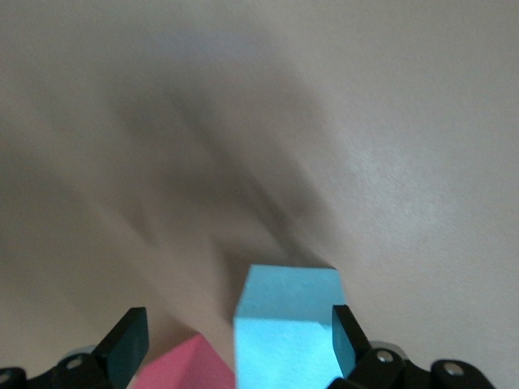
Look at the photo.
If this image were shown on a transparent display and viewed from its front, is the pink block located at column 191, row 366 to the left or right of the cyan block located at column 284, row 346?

left

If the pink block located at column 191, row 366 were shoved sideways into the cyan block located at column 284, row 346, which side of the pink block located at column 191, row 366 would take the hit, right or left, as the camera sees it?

right

